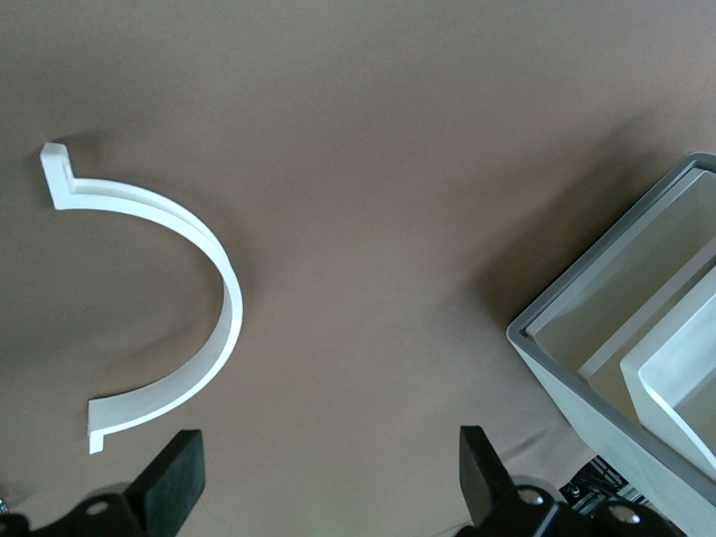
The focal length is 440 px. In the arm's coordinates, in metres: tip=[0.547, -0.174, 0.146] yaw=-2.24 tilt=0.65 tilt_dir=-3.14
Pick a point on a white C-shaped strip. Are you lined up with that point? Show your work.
White C-shaped strip: at (118, 413)
Where the gripper would land, going straight down: (243, 256)
Gap right in the image ≈ -0.099 m
Gap up in the image ≈ -0.085 m
Image right, in the arm's axes = (cos(yaw), sin(yaw)) = (cos(-2.24), sin(-2.24)) = (-0.620, -0.784)
Image up, in the arm's axes = (-sin(yaw), cos(yaw)) = (0.784, -0.620)
Move = gap right × image right + gap up × image up = -0.099 × (-0.620, -0.784) + (-0.085) × (0.784, -0.620) = (-0.005, 0.130) m
Goal = tip + move = (0.547, -0.174) + (-0.005, 0.130) = (0.542, -0.044) m
Length of the move = √((-0.005)² + 0.130²) = 0.130 m
Lined up (within 0.02 m)? 0.130 ≥ 0.02, so no
